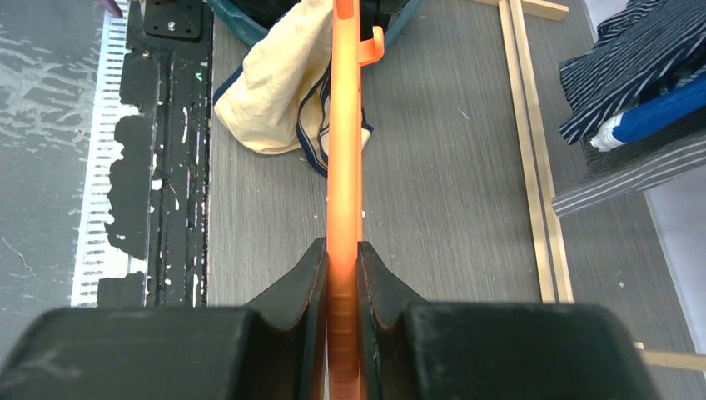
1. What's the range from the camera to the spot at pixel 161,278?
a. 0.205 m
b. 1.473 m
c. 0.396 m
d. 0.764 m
c
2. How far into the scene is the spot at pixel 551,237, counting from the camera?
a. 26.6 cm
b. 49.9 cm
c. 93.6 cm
b
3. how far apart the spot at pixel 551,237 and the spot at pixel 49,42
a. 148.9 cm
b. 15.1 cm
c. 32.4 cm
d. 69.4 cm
d
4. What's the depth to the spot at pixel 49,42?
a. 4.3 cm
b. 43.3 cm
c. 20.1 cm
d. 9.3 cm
b
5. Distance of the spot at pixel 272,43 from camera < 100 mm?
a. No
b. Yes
a
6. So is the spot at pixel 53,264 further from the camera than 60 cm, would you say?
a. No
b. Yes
a
